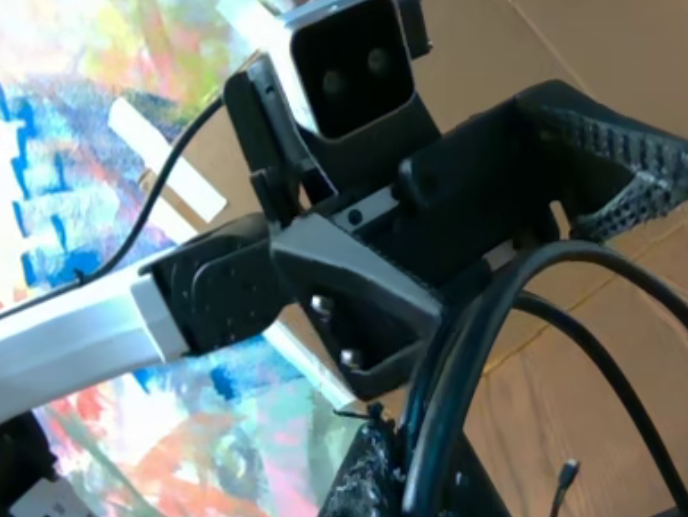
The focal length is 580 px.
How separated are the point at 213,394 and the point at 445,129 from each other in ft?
1.98

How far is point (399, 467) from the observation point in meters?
0.08

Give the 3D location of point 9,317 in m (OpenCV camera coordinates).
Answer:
(-0.187, 0.033, 0.341)

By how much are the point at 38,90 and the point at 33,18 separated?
0.346ft

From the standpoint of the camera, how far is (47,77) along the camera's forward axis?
934 millimetres

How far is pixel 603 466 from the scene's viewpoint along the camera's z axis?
0.54 m

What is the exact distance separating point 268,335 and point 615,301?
0.54 meters

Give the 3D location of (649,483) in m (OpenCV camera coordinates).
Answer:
(0.265, 0.195, 0.482)

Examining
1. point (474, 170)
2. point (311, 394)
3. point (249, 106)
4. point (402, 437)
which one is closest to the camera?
point (402, 437)

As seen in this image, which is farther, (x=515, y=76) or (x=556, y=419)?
(x=515, y=76)

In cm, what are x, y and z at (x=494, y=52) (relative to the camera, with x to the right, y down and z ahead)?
(21.1, -28.8, 79.1)

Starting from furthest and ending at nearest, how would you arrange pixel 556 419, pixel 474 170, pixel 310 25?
pixel 556 419 > pixel 474 170 > pixel 310 25

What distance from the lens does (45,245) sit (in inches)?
39.89

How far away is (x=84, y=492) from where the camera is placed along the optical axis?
1.14 metres

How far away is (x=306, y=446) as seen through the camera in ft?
3.38

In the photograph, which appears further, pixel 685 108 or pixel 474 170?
pixel 685 108

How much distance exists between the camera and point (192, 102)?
89.9 cm

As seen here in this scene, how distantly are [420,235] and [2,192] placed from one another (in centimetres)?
98.3

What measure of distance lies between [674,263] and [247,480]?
0.80 m

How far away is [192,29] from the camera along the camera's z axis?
870mm

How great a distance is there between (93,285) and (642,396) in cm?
52.9

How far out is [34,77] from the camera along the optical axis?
3.077ft

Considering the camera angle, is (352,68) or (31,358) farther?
(31,358)
